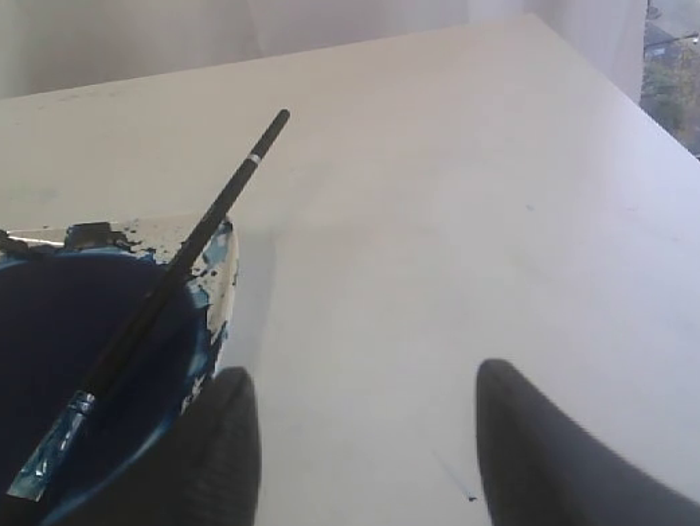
distance from camera to the spot at pixel (273,429) in meters?
0.312
Please tell me whether the spot at pixel (312,31) or the brush seen at (145,307) is farther from the camera.
spot at pixel (312,31)
Say the depth of the spot at pixel (376,349). Give it in meters.
0.344
Judging from the image, how far is the brush seen at (145,307) from the spot at pixel (273,429) in meters?
0.117
Estimate how far from the lens the spot at pixel (488,170) is. Give it in meters.
0.465
